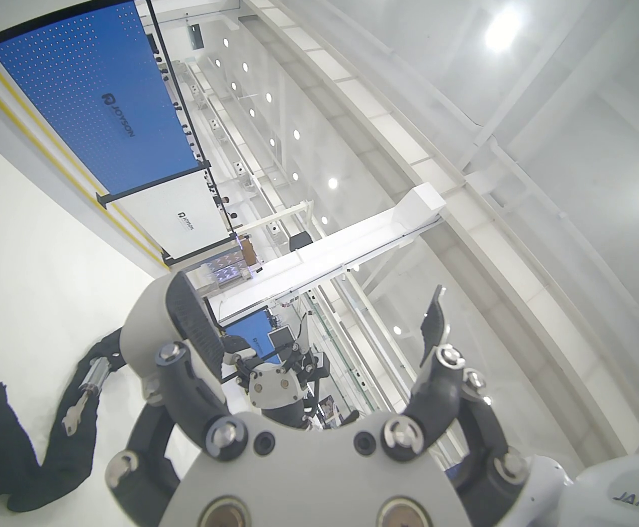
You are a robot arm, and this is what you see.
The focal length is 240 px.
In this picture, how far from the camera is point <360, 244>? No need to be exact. It's about 421 cm away.
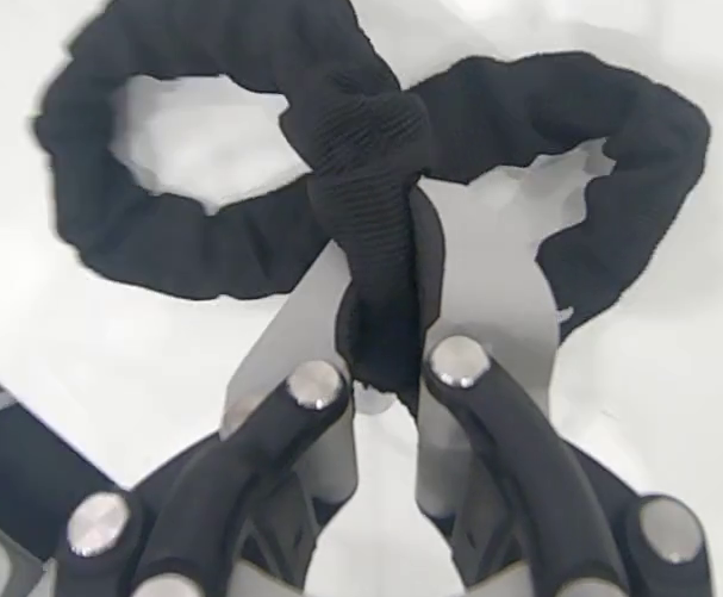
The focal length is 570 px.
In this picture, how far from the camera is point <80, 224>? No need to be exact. It's about 20 cm away.
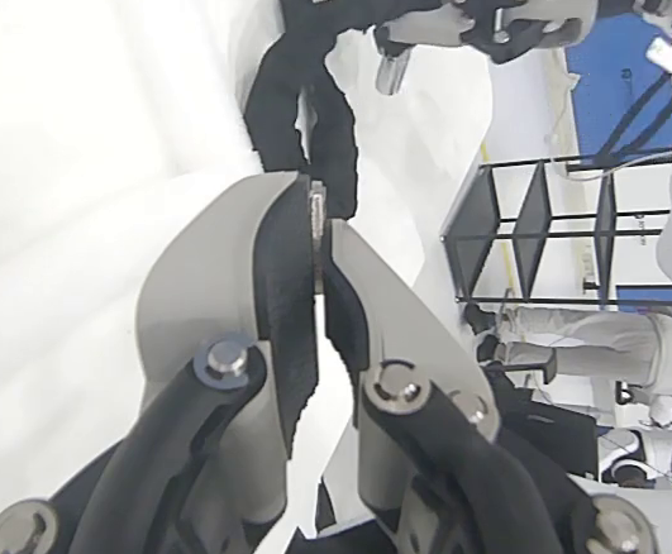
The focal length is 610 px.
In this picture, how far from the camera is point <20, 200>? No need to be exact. It's about 21 cm away.
